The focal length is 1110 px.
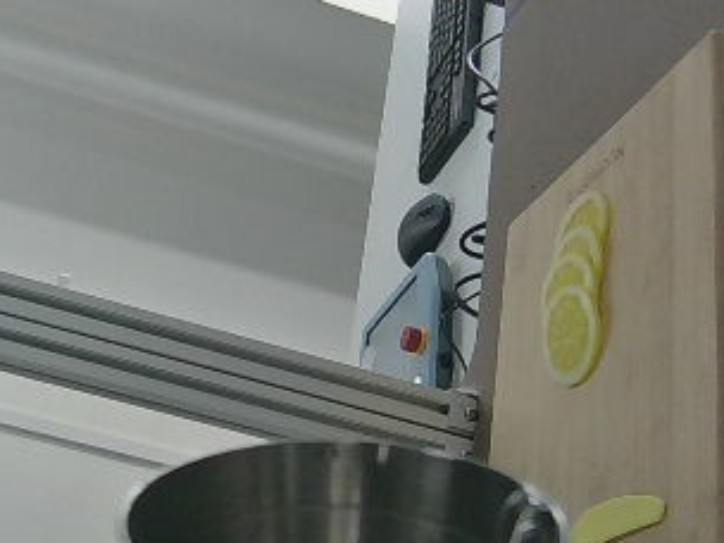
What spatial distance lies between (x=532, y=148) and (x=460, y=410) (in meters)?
0.215

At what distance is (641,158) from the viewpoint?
654 millimetres

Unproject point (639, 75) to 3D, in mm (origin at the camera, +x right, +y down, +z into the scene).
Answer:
(174, -124, 729)

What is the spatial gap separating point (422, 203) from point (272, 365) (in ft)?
2.087

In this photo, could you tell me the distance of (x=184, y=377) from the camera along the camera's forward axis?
0.740 m

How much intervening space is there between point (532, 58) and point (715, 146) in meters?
0.358

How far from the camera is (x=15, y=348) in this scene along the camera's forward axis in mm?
714

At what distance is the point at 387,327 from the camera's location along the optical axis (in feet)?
4.447

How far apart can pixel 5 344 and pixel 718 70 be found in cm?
45.9

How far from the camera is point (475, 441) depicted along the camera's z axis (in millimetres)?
785

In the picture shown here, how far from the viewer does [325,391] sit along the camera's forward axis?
30.20 inches

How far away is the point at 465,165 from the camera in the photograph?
4.375ft

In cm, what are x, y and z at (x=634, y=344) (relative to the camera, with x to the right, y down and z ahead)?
(14.3, 3.9, 60.1)

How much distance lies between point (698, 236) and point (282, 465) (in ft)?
1.341

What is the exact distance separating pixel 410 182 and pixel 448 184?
0.164 m

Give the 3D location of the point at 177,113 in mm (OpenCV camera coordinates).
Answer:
(-459, -394, 2738)

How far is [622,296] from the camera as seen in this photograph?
0.629 meters

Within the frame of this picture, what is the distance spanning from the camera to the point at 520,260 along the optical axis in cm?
77.8
